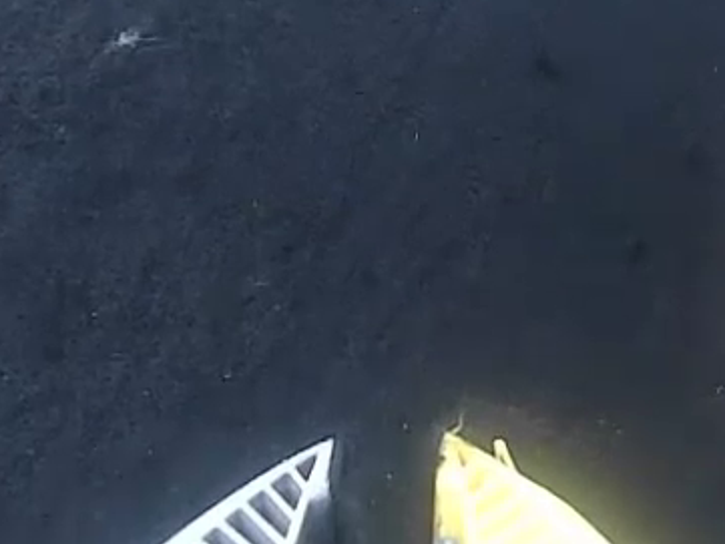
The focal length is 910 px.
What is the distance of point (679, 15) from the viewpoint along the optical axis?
0.953ft

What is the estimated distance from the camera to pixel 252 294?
227 mm

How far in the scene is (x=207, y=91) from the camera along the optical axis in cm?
26.4

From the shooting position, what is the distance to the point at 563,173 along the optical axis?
0.252 m

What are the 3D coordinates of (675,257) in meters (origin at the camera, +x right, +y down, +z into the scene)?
(0.083, -0.004, 0.237)

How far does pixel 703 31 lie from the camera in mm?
286

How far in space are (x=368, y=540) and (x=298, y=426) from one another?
31 millimetres

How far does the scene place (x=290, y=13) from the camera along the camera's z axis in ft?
0.926

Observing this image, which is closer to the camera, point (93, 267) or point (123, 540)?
point (123, 540)

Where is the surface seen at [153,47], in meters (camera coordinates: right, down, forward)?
(-0.059, -0.064, 0.272)

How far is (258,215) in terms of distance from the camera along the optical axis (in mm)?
240

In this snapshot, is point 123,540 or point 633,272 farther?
point 633,272

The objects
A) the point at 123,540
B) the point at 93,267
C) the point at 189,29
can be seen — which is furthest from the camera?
the point at 189,29

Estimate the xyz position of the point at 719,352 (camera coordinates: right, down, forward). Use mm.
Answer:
(89, 20, 221)

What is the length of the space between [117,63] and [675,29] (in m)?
0.168

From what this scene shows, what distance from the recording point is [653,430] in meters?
0.208

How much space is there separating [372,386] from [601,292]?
0.065 m

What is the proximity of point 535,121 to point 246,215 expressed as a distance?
8.7cm

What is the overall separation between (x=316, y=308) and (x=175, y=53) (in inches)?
3.70

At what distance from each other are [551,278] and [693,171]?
5.8 cm

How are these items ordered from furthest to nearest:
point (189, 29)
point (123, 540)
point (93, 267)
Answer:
point (189, 29), point (93, 267), point (123, 540)

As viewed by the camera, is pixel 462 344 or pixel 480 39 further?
pixel 480 39

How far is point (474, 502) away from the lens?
12.3 cm
